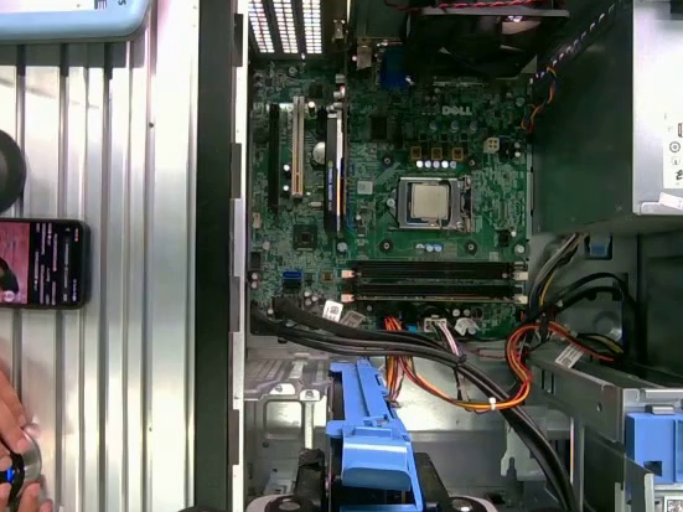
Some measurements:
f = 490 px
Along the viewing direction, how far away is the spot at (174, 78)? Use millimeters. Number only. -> 450
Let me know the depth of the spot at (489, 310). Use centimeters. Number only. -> 43.0
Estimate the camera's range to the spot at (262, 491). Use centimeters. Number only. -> 42.9
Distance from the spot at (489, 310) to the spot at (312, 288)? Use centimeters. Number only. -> 15.6
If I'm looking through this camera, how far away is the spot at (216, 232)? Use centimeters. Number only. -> 27.3
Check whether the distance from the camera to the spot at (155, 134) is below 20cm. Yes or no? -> no
